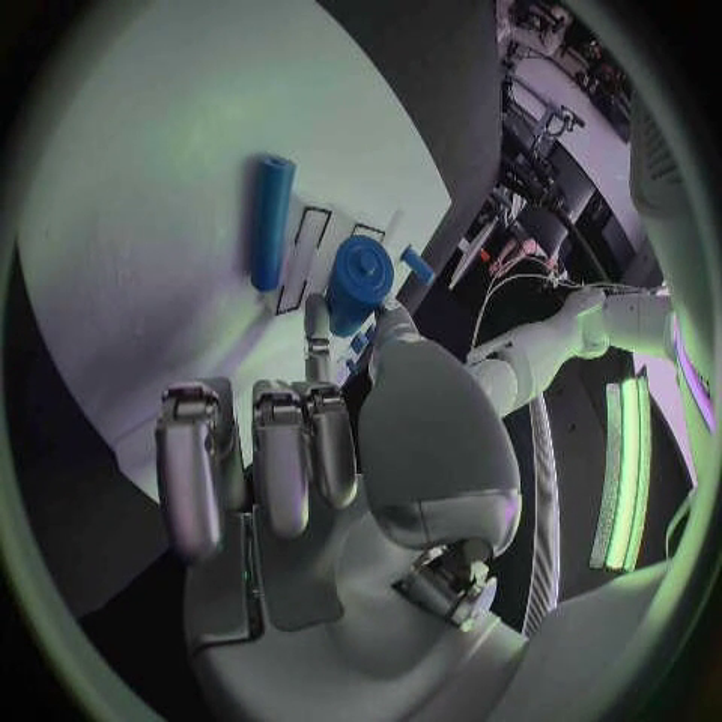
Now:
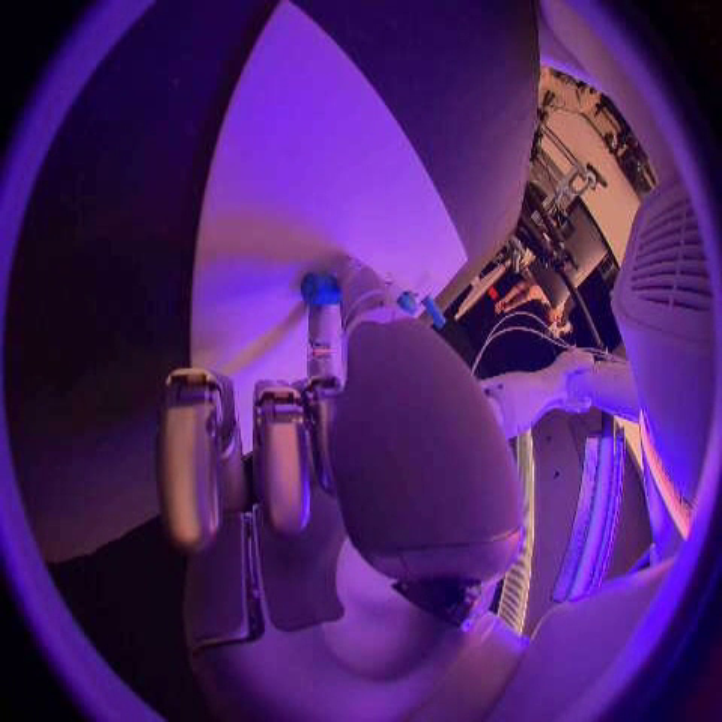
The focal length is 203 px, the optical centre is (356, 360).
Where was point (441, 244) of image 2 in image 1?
[411, 168]
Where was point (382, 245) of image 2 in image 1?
[308, 155]
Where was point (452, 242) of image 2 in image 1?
[426, 169]
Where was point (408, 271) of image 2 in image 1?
[370, 206]
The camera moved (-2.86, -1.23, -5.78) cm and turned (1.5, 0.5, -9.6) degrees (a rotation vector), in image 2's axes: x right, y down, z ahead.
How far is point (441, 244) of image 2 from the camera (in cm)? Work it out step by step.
Match in image 1: (411, 168)
Lens distortion: too large to triangulate
Estimated depth ≈ 19.6 cm
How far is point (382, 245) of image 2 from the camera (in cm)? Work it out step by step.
Match in image 1: (308, 155)
Lens distortion: too large to triangulate
Estimated depth ≈ 13.5 cm
